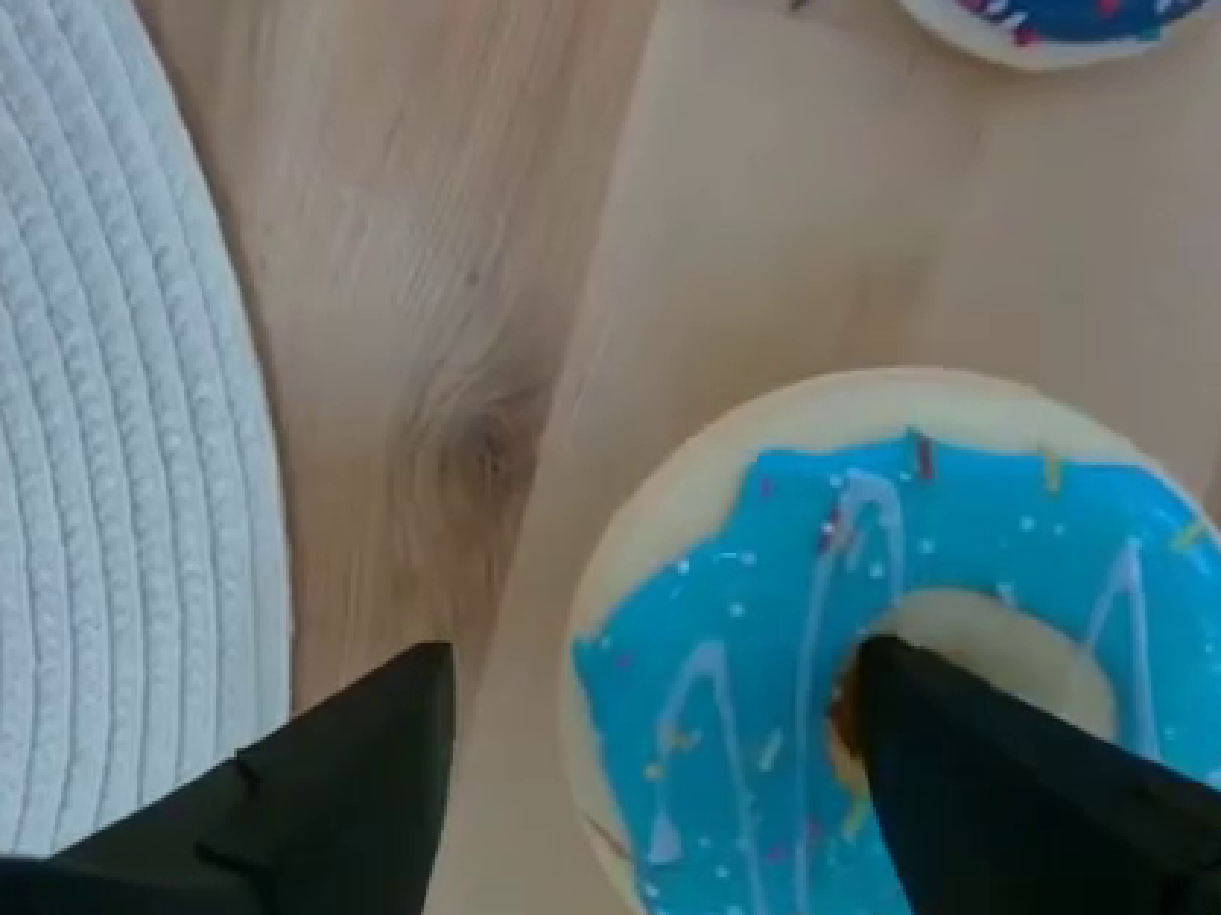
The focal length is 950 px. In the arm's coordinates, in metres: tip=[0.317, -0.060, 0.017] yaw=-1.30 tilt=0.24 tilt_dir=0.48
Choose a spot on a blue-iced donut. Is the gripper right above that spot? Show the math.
Blue-iced donut: at (775, 691)
Going straight down, the gripper lands at: (664, 691)
Error right in the image ≈ 0.013 m
Error up in the image ≈ 0.002 m
Image right, in the arm's axes = (cos(yaw), sin(yaw)) = (cos(-1.30), sin(-1.30)) = (0.267, -0.964)
Image up, in the arm's axes = (-sin(yaw), cos(yaw)) = (0.964, 0.267)
Move = error right × image right + error up × image up = 0.013 × (0.267, -0.964) + 0.002 × (0.964, 0.267) = (0.005, -0.012) m
Target = tip + move = (0.317, -0.060) + (0.005, -0.012) = (0.322, -0.072) m
Length of the move = √(0.005² + (-0.012)²) = 0.013 m
Lined up (within 0.02 m)? 0.013 < 0.02, so yes
